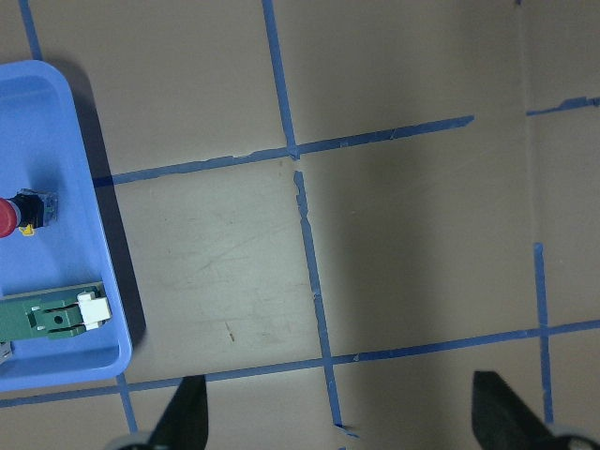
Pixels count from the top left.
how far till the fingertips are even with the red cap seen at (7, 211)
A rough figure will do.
About 9in
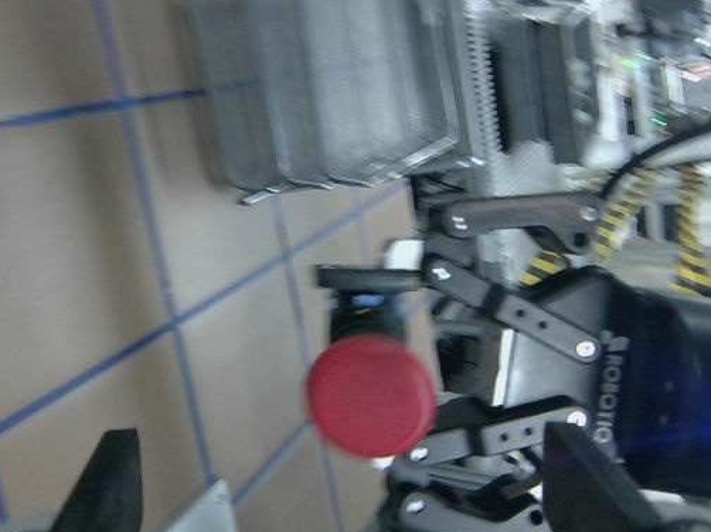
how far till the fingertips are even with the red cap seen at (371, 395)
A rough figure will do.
About 2in
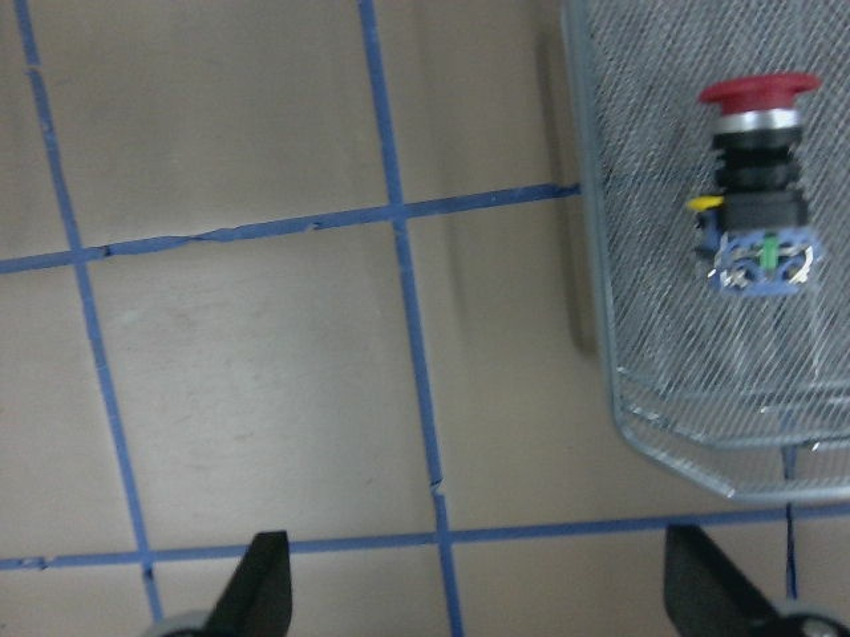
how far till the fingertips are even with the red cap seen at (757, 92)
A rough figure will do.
About 5in
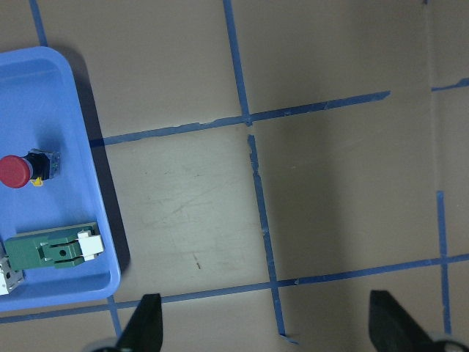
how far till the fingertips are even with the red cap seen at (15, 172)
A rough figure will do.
About 9in
